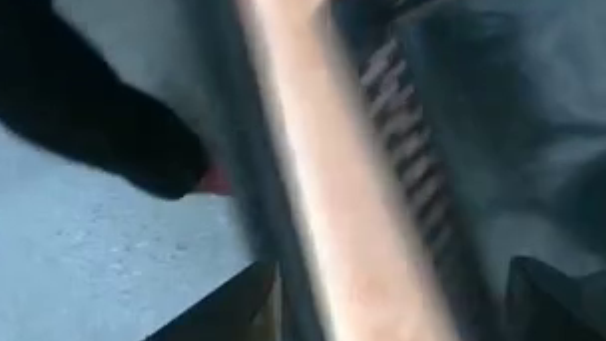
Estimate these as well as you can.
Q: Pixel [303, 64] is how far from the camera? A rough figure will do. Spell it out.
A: One hundred ninety-six millimetres
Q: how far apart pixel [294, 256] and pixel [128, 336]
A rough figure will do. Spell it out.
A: Seven hundred ninety millimetres
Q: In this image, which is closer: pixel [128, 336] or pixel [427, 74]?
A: Pixel [427, 74]
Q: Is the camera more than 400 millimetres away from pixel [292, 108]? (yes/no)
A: No
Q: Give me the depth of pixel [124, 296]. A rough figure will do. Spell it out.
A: Nine hundred eighteen millimetres
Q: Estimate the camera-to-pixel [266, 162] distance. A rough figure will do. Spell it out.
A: Two hundred seven millimetres
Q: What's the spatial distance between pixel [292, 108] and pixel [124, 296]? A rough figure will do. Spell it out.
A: Seven hundred eighty-three millimetres
